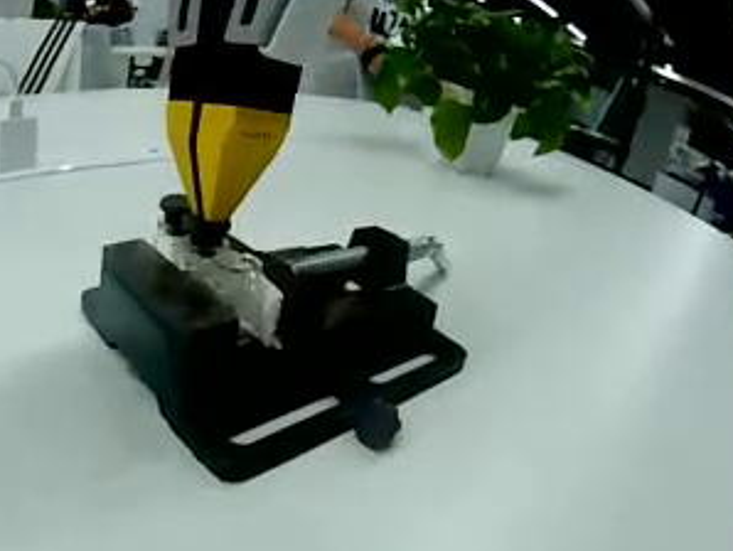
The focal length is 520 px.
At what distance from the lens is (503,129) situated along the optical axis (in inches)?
30.63

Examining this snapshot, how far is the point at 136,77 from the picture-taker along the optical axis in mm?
3147

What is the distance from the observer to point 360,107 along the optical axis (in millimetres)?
1380

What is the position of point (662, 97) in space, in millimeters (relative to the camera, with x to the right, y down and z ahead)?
(3278, -2107, 4893)

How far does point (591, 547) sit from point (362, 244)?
18.4 centimetres

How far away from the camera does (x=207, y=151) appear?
0.564 ft

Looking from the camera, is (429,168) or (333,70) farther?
(333,70)

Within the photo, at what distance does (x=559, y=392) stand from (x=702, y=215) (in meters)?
4.970

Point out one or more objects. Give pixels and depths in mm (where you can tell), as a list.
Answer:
- vise (259, 325): 189 mm
- potted plant (480, 45): 707 mm
- cable (18, 131)

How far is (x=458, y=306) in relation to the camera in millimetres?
334

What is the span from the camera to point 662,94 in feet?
16.141

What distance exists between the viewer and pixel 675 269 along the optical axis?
67.1cm

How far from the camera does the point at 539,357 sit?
0.976 feet

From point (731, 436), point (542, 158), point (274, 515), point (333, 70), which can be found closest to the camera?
point (274, 515)

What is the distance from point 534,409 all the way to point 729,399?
22.2cm

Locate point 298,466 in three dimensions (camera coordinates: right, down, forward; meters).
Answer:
(-0.023, 0.067, 0.173)

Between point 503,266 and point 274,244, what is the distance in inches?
7.68

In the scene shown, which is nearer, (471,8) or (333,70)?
(471,8)
